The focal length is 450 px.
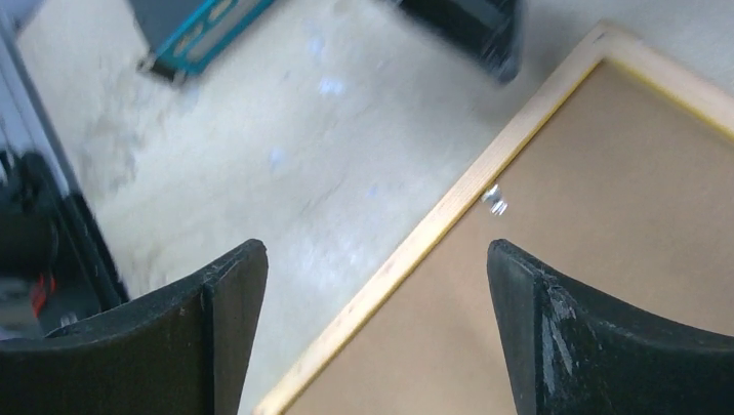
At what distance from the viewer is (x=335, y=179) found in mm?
321

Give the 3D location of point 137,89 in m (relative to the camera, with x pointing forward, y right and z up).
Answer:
(0.410, -0.210, 0.108)

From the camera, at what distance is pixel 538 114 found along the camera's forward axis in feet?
0.828

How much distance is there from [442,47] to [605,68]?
0.339ft

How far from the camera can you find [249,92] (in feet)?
1.179

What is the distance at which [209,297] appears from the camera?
0.101 metres

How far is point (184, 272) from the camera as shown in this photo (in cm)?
36.7

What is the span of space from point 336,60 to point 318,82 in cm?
2.1

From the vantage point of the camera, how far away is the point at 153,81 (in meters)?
0.404

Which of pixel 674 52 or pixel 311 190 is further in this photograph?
pixel 311 190

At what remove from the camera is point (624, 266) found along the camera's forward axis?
9.29 inches

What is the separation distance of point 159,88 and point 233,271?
34.3 centimetres

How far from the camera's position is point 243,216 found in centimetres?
34.9

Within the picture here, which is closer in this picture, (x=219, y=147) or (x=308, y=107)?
(x=308, y=107)

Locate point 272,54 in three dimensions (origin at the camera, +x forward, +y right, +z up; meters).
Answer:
(0.355, -0.075, 0.122)

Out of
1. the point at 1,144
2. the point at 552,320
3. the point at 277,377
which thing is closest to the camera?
the point at 552,320

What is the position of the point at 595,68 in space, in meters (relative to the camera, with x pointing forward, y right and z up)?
(0.252, 0.132, 0.081)

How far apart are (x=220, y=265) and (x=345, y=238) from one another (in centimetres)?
19.7

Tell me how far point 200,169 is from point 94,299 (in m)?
0.146

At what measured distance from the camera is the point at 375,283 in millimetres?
282

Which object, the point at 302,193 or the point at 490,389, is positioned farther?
the point at 302,193

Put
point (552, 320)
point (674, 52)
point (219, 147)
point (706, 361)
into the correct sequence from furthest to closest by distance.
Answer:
point (219, 147) > point (674, 52) > point (552, 320) > point (706, 361)

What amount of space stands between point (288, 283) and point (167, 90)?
0.209 metres
